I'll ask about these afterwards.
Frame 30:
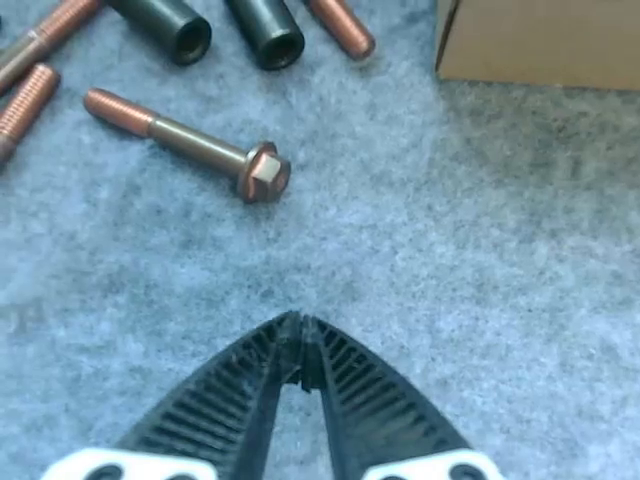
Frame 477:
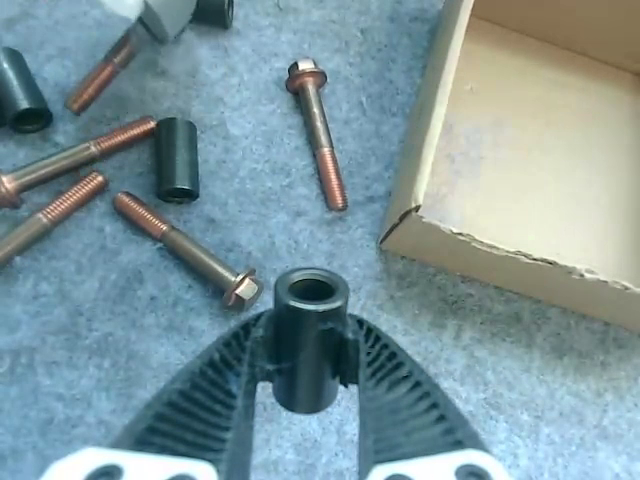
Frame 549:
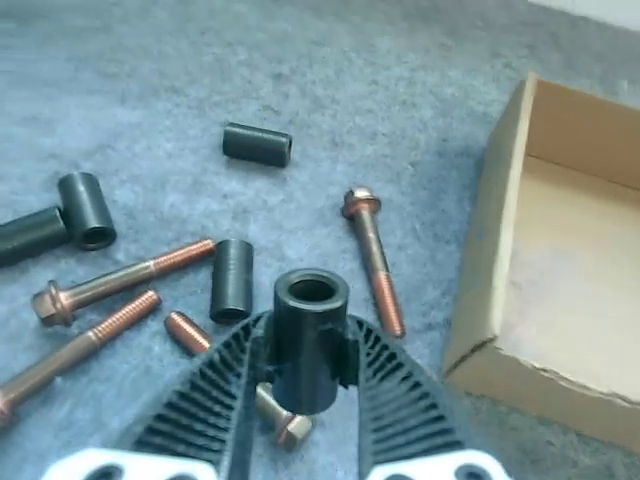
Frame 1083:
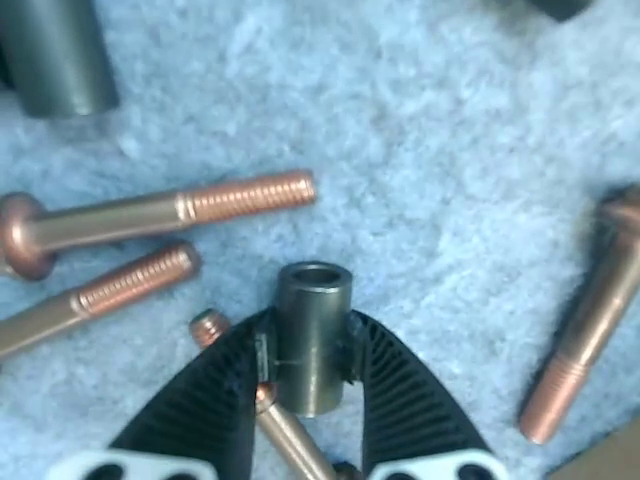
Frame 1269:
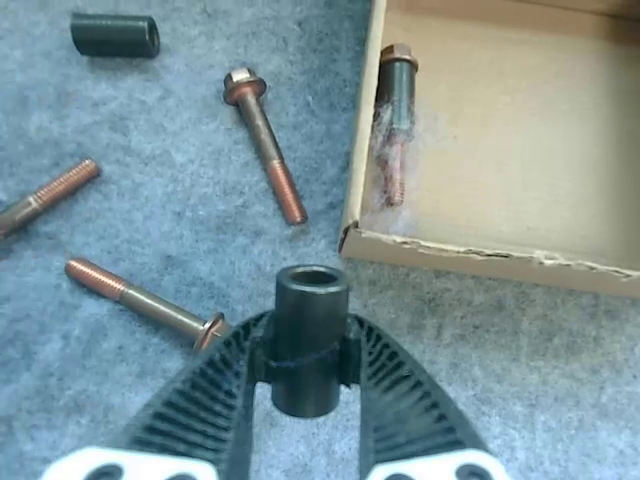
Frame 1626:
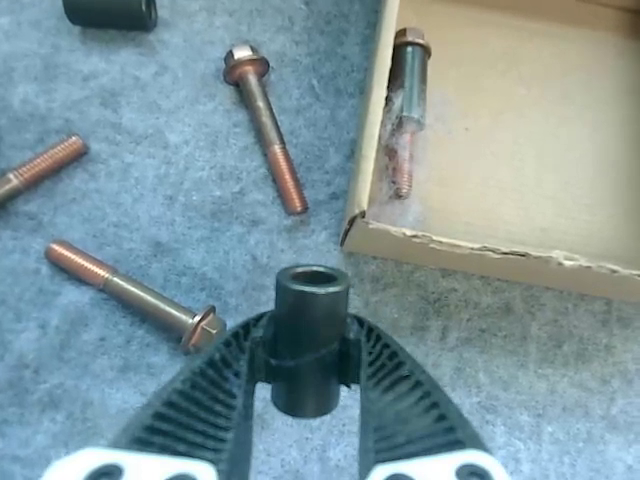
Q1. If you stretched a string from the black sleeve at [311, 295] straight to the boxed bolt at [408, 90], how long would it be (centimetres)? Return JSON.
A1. {"estimate_cm": 11.5}

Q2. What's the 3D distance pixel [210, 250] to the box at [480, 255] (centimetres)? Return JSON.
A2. {"estimate_cm": 10.5}

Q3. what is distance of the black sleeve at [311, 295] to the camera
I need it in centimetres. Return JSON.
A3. {"estimate_cm": 10.9}

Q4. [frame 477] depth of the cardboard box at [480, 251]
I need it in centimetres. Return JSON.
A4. {"estimate_cm": 17.1}

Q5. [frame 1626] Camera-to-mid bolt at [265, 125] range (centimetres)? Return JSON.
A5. {"estimate_cm": 19.0}

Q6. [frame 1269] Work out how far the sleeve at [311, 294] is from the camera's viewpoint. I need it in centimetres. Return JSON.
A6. {"estimate_cm": 11.0}

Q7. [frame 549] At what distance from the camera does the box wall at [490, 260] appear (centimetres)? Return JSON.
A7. {"estimate_cm": 17.2}

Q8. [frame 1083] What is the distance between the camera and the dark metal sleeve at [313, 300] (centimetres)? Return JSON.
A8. {"estimate_cm": 10.1}

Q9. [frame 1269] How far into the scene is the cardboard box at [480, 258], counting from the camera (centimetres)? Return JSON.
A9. {"estimate_cm": 15.9}

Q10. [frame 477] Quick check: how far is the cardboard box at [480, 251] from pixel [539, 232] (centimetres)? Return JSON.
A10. {"estimate_cm": 7.0}

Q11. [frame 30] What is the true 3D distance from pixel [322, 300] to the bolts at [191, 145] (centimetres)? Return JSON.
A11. {"estimate_cm": 6.4}

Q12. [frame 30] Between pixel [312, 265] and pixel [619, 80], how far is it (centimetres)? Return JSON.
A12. {"estimate_cm": 11.0}

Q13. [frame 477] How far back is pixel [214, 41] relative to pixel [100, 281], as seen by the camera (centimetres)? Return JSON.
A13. {"estimate_cm": 4.3}

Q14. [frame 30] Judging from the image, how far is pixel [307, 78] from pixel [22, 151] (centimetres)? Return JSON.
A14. {"estimate_cm": 10.1}

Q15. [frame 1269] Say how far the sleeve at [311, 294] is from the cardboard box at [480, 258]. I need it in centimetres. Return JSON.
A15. {"estimate_cm": 7.6}

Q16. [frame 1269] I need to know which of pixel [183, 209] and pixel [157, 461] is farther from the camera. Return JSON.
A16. {"estimate": "pixel [183, 209]"}

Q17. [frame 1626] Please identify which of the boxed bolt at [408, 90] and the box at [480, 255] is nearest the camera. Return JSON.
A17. {"estimate": "box"}

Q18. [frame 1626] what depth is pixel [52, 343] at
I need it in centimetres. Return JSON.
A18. {"estimate_cm": 17.0}

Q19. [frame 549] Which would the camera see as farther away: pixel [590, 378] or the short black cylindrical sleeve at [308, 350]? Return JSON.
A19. {"estimate": "pixel [590, 378]"}

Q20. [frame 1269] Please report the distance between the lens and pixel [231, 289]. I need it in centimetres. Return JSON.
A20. {"estimate_cm": 19.5}

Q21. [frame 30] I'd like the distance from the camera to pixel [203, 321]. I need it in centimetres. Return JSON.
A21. {"estimate_cm": 14.2}

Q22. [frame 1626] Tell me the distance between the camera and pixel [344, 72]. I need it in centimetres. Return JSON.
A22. {"estimate_cm": 21.0}

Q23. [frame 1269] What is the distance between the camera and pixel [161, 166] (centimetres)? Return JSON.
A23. {"estimate_cm": 20.6}

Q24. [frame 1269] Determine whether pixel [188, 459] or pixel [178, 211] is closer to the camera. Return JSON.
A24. {"estimate": "pixel [188, 459]"}

